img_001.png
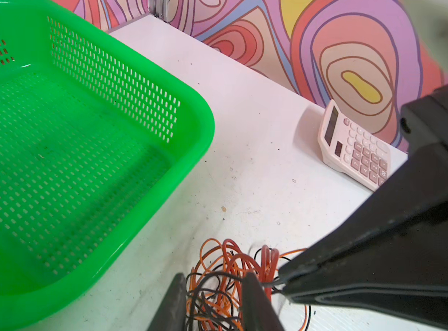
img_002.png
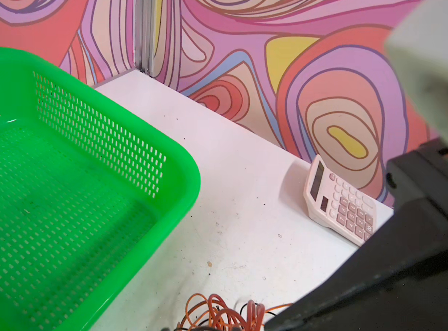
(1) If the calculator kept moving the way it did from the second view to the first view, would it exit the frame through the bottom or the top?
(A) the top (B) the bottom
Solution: A
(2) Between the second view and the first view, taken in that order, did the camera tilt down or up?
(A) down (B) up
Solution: A
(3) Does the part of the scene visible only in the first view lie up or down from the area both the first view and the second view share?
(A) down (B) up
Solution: A
